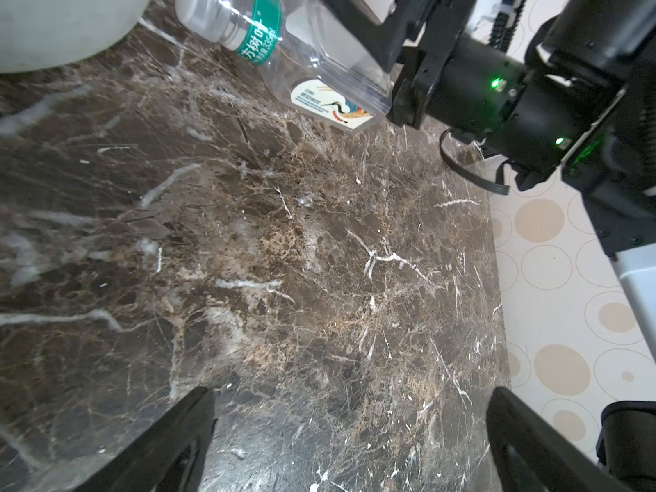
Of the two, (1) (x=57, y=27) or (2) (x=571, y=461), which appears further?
(1) (x=57, y=27)

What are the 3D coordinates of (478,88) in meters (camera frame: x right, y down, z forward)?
(0.107, -0.104, 0.187)

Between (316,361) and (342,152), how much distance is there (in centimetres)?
18.6

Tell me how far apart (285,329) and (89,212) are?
0.416 feet

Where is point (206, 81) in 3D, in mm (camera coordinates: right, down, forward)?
(-79, -102, 189)

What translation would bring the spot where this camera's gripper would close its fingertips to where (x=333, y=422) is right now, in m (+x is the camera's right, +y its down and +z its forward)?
(-0.002, 0.083, 0.130)

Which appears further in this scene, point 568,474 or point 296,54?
point 296,54

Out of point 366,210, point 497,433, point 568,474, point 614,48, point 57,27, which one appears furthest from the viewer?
point 366,210

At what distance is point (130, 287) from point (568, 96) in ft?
0.95

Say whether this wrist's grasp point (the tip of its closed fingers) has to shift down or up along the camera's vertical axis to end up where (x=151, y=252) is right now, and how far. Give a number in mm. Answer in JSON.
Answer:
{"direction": "up", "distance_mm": 48}

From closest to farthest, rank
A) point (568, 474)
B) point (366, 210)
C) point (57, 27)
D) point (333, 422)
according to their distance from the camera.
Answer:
point (568, 474), point (57, 27), point (333, 422), point (366, 210)

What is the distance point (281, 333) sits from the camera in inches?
7.96

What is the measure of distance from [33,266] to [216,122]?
117 mm

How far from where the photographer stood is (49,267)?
12.8 centimetres

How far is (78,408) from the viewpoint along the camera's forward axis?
12.8 centimetres

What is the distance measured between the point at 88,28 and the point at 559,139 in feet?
0.88

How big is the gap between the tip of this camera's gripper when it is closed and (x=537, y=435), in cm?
5.5

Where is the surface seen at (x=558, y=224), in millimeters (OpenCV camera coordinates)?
(564, -48, 625)

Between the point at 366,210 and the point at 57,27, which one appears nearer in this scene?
the point at 57,27

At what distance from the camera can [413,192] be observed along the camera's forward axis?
1.245 ft

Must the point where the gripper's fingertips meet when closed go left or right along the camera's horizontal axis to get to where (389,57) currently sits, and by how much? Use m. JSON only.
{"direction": "right", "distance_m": 0.031}

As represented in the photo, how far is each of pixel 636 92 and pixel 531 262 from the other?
2.046ft

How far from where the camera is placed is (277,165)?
22.1 centimetres

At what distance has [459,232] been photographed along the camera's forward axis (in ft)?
1.61

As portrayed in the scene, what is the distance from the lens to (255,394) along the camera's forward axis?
182 mm

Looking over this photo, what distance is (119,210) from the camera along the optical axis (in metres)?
0.15

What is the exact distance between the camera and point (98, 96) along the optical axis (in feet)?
0.49
